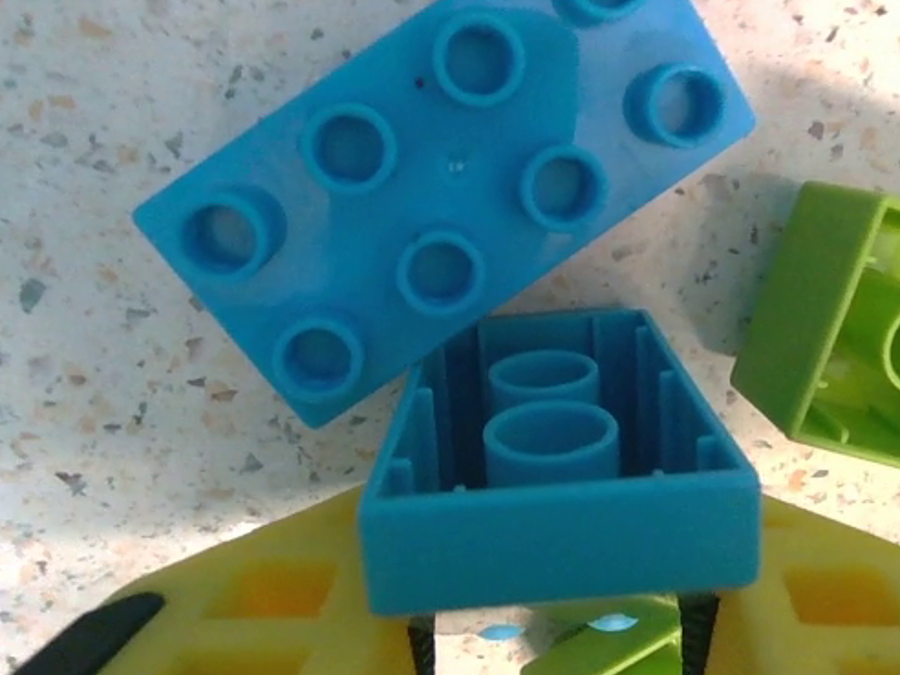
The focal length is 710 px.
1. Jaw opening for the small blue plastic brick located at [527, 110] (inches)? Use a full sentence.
Measured across, the small blue plastic brick located at [527, 110] comes to 1.2 in.
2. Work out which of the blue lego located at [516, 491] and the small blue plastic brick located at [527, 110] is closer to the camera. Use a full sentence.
Checking the blue lego located at [516, 491] against the small blue plastic brick located at [527, 110], the one with less depth is the blue lego.
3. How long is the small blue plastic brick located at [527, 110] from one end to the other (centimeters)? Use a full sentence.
In the real world, the longest dimension of the small blue plastic brick located at [527, 110] is about 6.2 cm.
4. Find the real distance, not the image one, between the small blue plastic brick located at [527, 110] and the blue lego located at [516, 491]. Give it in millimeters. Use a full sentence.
The actual distance between the small blue plastic brick located at [527, 110] and the blue lego located at [516, 491] is close to 41 mm.
